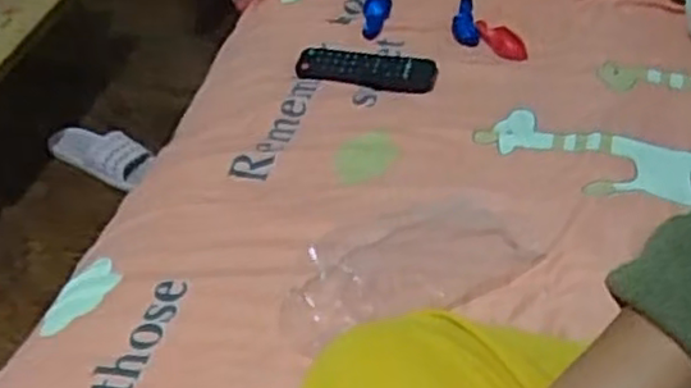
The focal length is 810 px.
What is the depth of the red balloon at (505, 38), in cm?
106.1
